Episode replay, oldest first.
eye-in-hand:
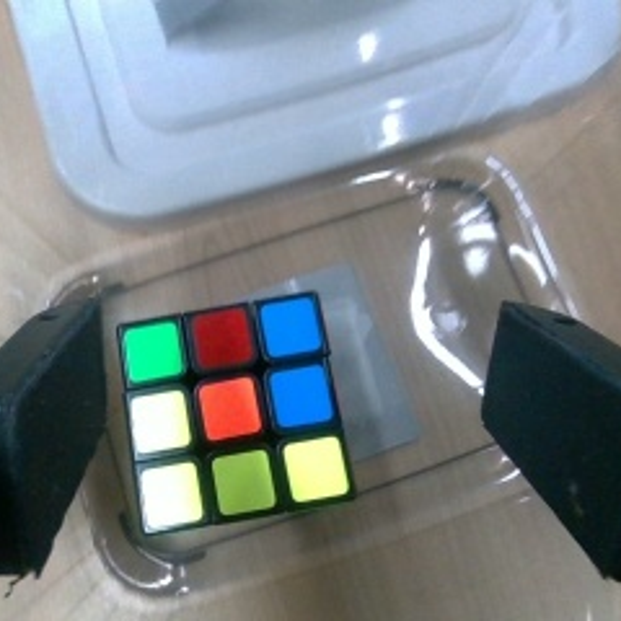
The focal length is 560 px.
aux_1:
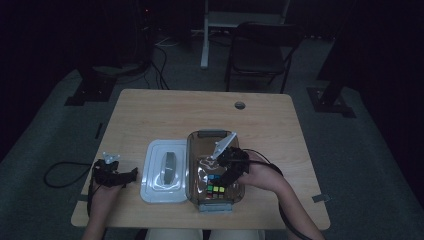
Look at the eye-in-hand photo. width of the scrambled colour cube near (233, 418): 5.5 cm
